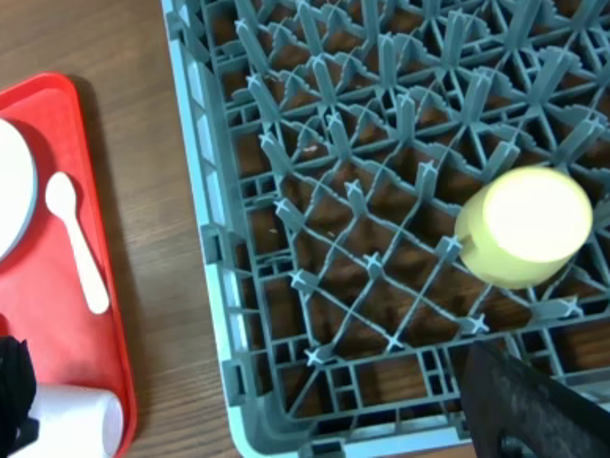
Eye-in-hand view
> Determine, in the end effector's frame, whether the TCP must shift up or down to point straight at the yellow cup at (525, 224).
down
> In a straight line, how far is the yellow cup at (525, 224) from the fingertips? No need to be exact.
26 centimeters
